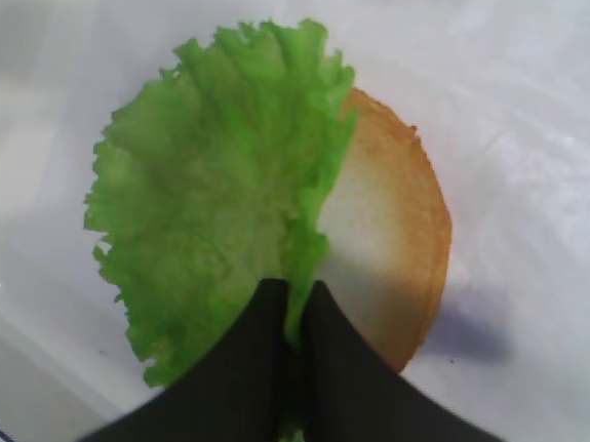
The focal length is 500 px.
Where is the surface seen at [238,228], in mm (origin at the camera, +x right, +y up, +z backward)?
(-16, -2, -146)

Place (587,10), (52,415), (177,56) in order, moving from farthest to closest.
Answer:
(52,415)
(177,56)
(587,10)

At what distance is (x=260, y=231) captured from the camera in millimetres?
144

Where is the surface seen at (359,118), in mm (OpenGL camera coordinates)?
(17, 27, -133)

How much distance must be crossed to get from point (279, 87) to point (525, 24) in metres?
0.068

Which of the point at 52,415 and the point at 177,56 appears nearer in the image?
the point at 177,56

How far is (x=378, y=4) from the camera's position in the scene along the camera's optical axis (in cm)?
14.3

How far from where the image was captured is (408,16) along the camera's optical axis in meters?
0.141

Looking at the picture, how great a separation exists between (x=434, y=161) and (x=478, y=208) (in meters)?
0.018

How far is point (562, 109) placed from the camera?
13.2cm

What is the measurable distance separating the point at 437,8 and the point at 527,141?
0.044 m

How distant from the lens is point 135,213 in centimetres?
15.9

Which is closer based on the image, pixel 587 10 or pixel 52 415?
pixel 587 10

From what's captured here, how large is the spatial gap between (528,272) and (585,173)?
0.030 metres

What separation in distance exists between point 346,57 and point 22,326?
0.164m

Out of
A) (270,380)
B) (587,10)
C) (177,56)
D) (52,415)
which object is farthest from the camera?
(52,415)

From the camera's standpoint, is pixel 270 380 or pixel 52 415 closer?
pixel 270 380

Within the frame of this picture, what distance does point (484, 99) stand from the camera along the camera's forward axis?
138 millimetres

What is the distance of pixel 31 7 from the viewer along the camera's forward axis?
0.174 metres

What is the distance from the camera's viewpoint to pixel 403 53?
143 millimetres

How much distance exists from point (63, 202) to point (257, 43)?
10.3 centimetres

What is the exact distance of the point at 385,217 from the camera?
13.5 cm

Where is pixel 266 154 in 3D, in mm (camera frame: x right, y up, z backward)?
(-8, 19, -140)
